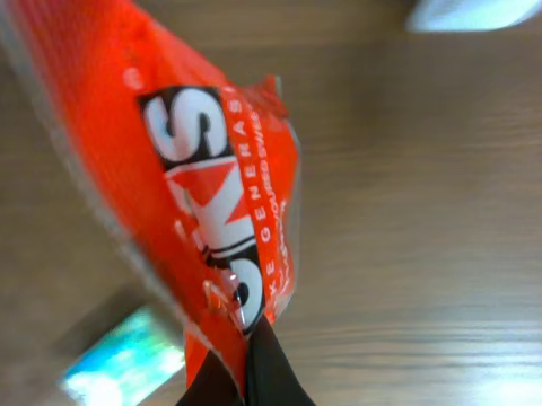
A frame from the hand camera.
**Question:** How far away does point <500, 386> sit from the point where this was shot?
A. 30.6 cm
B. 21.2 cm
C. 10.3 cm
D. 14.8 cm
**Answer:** A

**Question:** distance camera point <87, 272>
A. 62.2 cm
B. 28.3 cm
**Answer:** B

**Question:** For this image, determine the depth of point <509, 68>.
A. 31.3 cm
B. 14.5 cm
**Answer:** A

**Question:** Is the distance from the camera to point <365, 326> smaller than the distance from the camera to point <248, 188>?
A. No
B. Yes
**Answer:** A

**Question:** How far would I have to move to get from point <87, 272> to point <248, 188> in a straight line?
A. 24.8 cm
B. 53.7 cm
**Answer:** A

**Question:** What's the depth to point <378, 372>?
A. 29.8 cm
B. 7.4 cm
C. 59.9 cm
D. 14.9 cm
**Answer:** A

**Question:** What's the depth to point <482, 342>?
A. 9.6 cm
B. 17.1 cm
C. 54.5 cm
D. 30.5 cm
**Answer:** D

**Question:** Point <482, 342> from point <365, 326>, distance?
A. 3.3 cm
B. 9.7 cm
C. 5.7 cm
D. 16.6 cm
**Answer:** B

